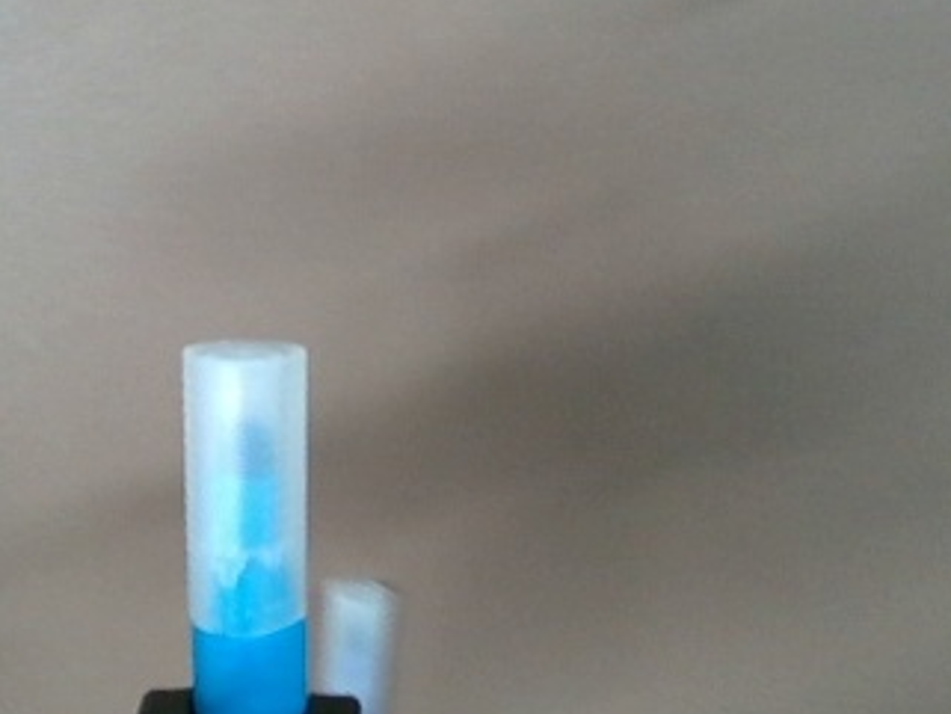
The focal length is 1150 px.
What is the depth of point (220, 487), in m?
0.143
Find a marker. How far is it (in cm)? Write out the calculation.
Pixel: (244, 389)
Edges: (196, 698), (306, 697)
Apparent span = sqrt((306 - 196)^2 + (698 - 697)^2) = 110 px
Real span ≈ 1.4 cm
Depth = focal length * real span / apparent span = 1150 * 1.4 / 110 = 14.6 cm
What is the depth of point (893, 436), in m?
0.297
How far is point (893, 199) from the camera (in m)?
0.282
